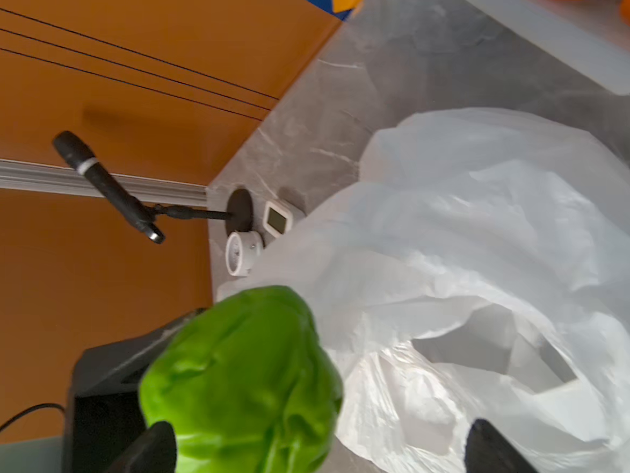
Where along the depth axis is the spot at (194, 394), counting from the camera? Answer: 4.3in
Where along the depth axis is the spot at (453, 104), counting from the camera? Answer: 15.2in
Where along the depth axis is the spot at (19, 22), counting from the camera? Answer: 19.3in
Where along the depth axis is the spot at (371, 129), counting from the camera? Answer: 19.1in
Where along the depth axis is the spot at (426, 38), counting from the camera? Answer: 16.4in
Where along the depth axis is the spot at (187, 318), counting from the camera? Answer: 5.9in
